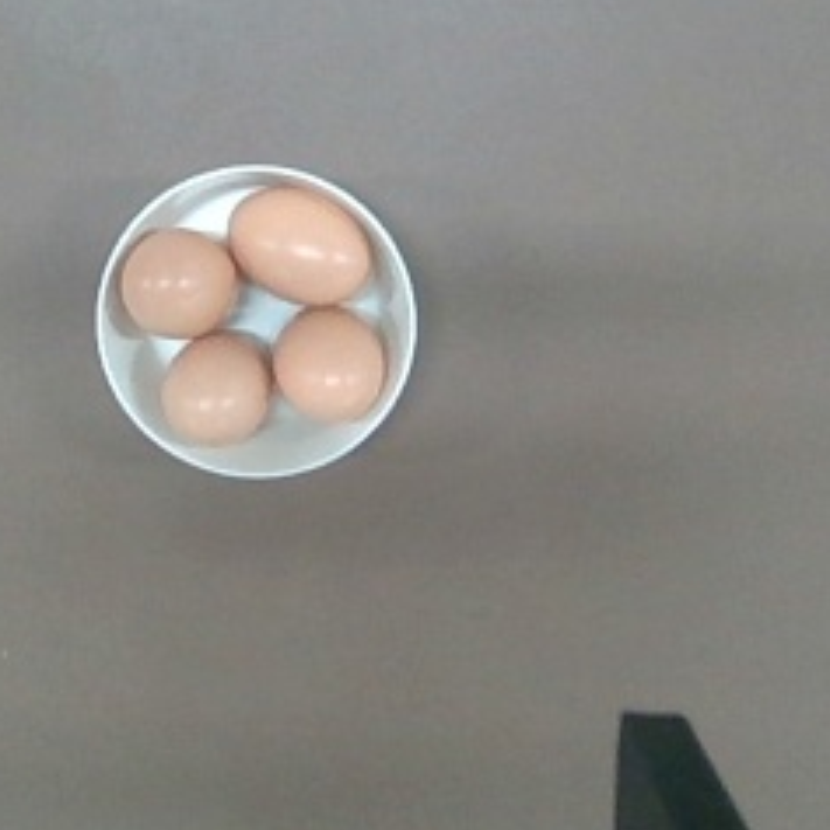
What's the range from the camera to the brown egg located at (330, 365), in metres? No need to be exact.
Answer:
approximately 0.50 m
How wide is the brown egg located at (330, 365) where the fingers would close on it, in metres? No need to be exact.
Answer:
approximately 0.04 m
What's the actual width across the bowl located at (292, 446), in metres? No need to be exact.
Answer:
approximately 0.12 m
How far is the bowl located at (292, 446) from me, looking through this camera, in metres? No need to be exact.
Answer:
approximately 0.52 m
